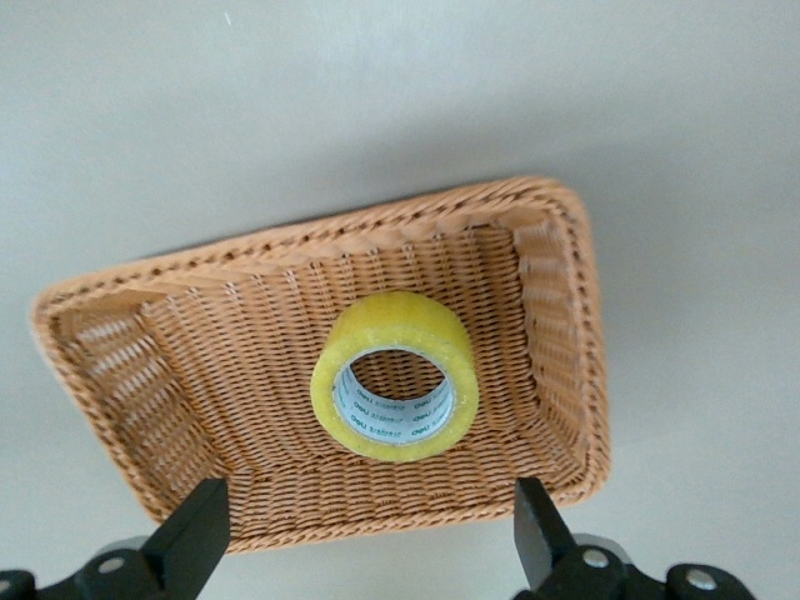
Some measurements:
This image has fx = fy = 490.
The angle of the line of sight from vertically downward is 25°.
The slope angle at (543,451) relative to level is 70°.
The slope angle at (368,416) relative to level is 85°.
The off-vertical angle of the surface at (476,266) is 89°.
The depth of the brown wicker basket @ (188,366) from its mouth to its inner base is 2.3 inches.
